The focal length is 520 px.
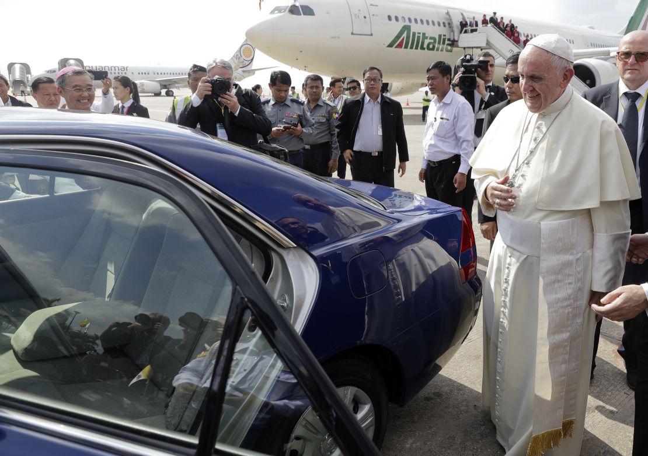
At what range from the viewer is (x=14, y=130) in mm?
1446

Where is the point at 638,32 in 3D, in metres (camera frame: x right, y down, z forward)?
(1.91, -1.19, 3.17)

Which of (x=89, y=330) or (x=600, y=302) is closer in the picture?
(x=89, y=330)

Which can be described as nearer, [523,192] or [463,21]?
[523,192]

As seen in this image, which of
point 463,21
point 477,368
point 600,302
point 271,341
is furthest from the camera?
point 463,21

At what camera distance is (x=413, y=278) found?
7.50ft

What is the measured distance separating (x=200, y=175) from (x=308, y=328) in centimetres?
63

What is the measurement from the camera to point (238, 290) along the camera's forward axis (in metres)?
1.05

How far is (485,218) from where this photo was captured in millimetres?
3131

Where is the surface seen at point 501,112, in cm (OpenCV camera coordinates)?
(97, -63, 286)

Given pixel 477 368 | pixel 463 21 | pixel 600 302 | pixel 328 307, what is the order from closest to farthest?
pixel 328 307 → pixel 600 302 → pixel 477 368 → pixel 463 21

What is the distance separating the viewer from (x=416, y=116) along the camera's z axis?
2638cm

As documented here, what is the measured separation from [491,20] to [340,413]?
76.8 ft

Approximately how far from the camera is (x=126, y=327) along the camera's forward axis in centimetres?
137

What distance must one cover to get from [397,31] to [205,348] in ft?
59.9

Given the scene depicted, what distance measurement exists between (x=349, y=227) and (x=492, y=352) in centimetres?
122

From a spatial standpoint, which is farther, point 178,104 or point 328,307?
point 178,104

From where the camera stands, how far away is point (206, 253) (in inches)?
49.8

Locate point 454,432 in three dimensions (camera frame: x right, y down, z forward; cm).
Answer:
(69, 108, 276)

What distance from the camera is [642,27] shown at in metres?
5.73

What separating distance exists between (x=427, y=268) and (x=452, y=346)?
492 millimetres

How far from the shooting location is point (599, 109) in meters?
2.37

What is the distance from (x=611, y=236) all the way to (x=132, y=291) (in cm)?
200
